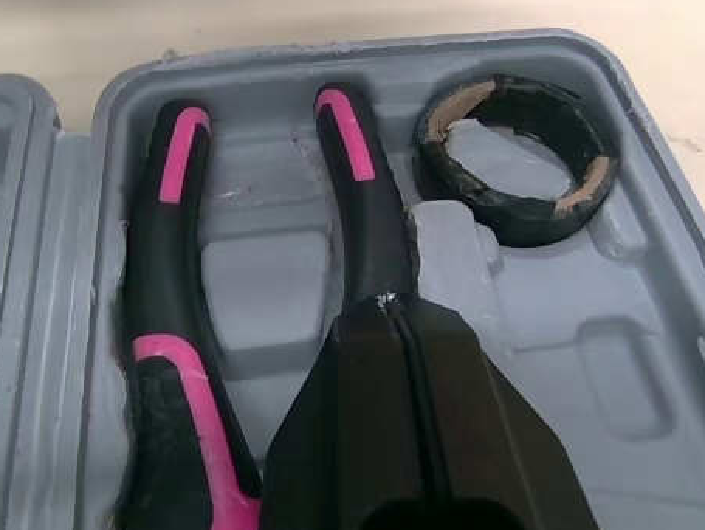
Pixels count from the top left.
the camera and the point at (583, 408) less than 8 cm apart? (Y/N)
N.

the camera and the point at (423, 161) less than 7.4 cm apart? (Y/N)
N.

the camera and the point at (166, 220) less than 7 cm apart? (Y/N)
N.

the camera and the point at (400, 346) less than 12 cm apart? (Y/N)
Y.

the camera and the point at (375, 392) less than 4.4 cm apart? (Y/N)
N.

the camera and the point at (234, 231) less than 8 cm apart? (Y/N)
N.

